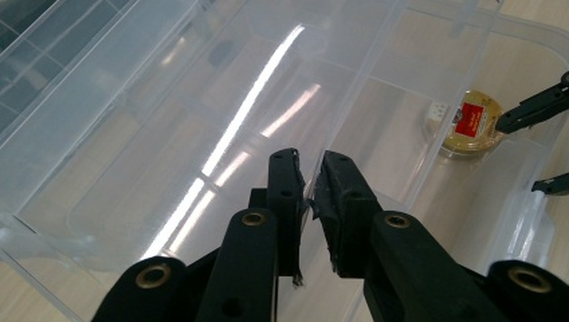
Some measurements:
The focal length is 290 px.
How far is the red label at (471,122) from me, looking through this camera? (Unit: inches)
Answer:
11.1
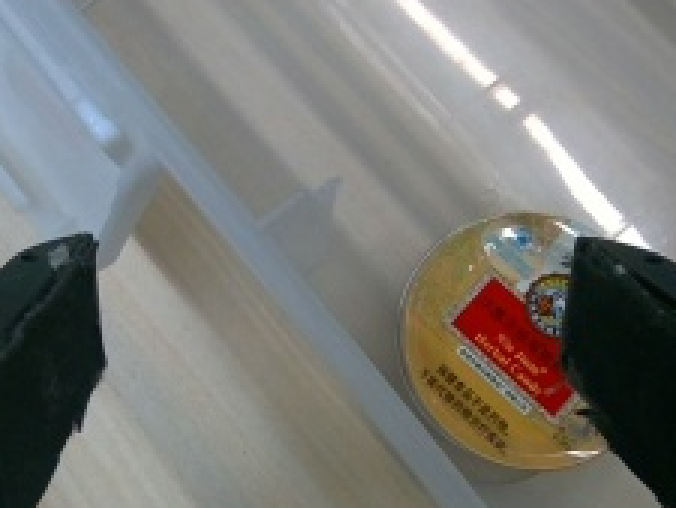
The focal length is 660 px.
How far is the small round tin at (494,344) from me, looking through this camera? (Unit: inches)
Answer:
7.1
